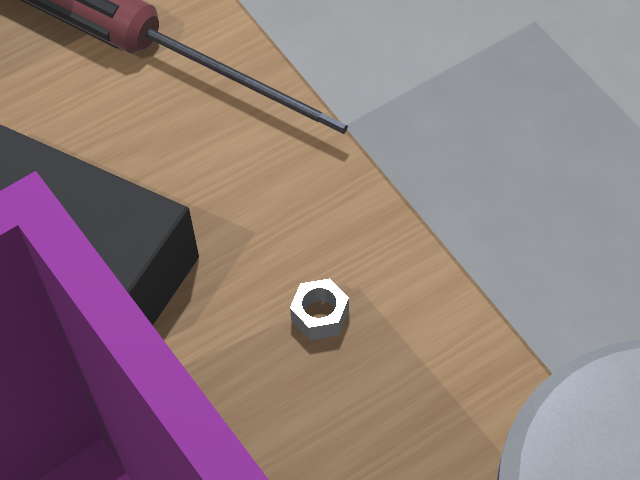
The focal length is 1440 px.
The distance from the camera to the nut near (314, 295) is 452 mm.
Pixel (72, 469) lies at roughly 425 mm from the camera.
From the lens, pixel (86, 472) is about 424 mm away.
